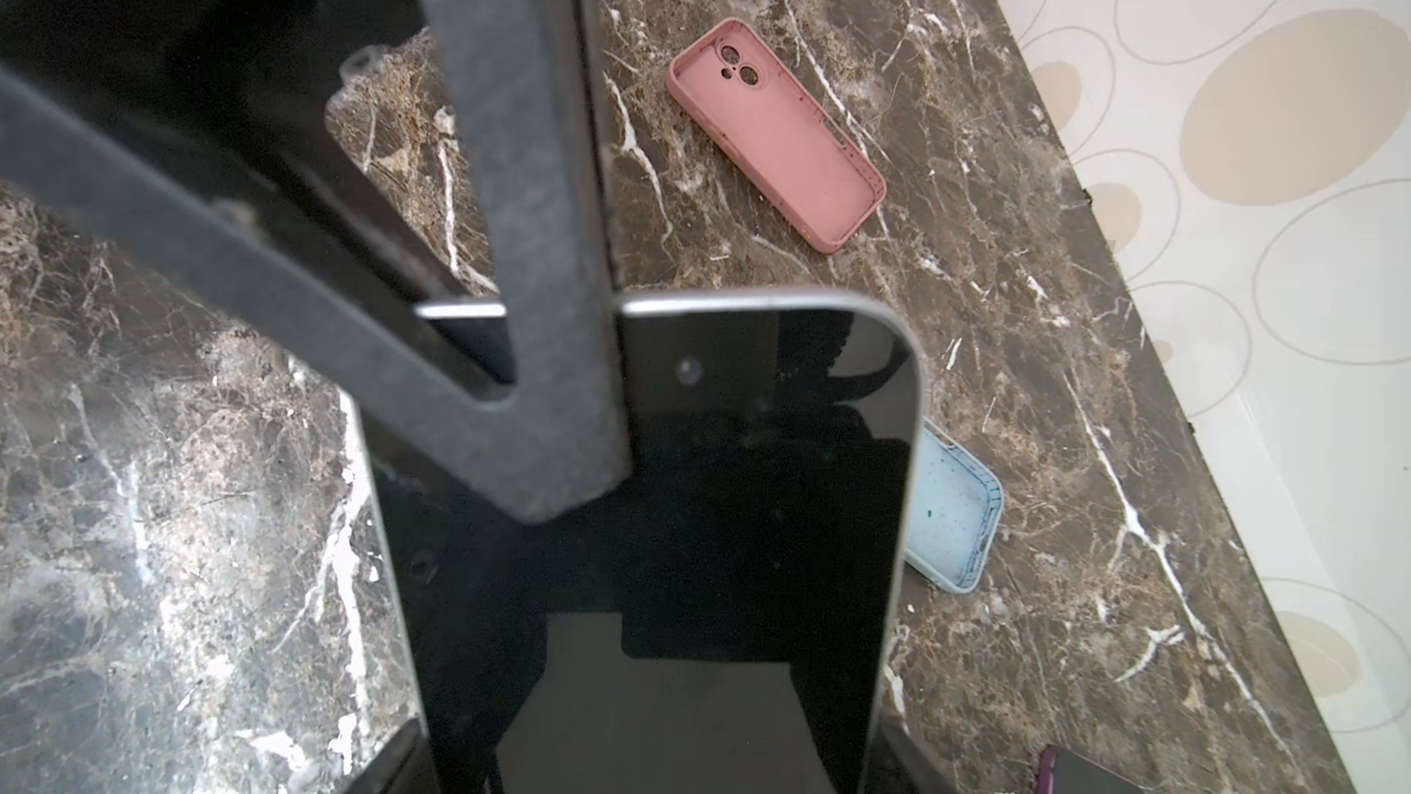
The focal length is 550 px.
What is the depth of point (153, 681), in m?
0.203
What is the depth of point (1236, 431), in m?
0.406
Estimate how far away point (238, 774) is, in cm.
20.3
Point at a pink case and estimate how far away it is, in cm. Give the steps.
Pixel: (776, 132)
Edges: (693, 43), (861, 223)
Span in the image = √((861 - 693)² + (223 - 43)²) = 246 px
True span ≈ 15.3 cm
Distance from the camera = focal length × true span / span in the image = 550 × 15.3 / 246 = 34.2 cm
